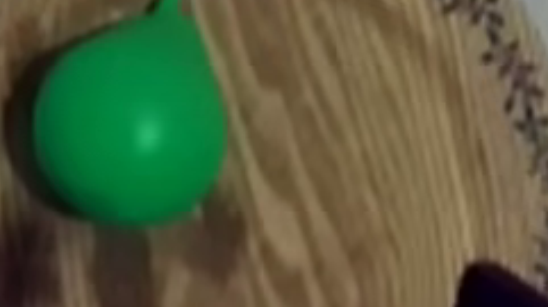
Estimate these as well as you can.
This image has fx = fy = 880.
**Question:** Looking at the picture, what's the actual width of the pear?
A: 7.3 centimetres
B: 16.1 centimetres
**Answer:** A: 7.3 centimetres

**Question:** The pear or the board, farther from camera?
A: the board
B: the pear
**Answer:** A: the board

